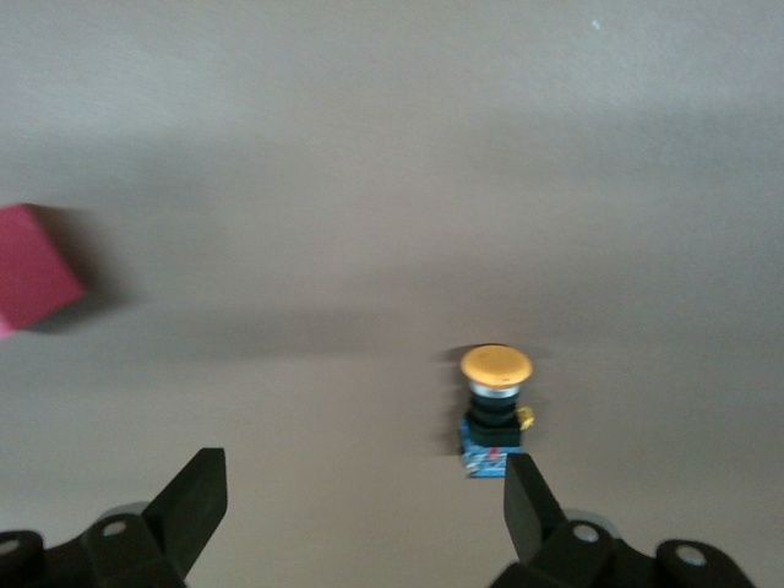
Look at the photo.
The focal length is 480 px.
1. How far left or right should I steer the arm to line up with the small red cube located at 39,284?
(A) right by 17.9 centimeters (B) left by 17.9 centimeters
B
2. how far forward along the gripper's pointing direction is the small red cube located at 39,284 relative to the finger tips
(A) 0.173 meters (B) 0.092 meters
B
